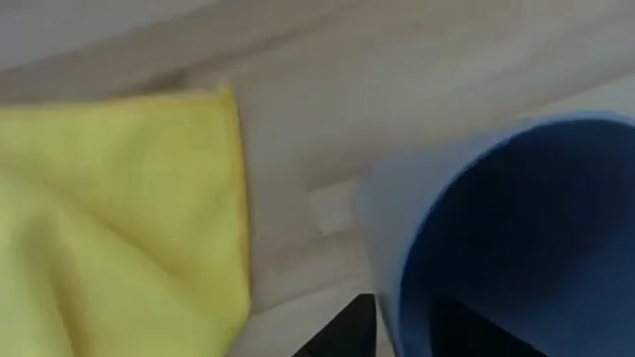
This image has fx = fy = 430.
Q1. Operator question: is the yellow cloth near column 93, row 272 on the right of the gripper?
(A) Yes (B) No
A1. B

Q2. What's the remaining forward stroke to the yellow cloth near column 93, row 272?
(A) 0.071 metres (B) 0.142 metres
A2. A

